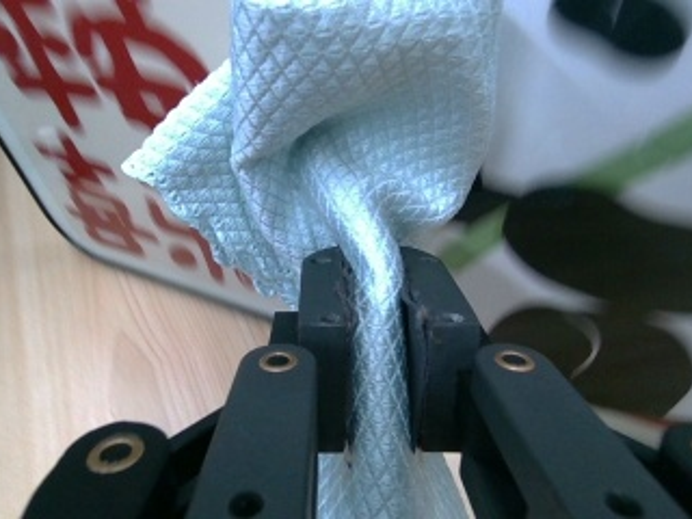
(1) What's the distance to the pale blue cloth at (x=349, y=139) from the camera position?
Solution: 0.089m, roughly.
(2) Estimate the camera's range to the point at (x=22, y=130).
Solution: It's about 0.178m away.
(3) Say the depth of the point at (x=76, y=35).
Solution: That's 0.131m.
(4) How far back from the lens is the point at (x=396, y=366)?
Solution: Roughly 0.083m from the viewpoint.
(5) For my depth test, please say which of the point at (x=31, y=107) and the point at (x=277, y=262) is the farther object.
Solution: The point at (x=31, y=107) is the more distant one.
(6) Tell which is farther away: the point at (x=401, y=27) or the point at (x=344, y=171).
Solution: The point at (x=344, y=171).
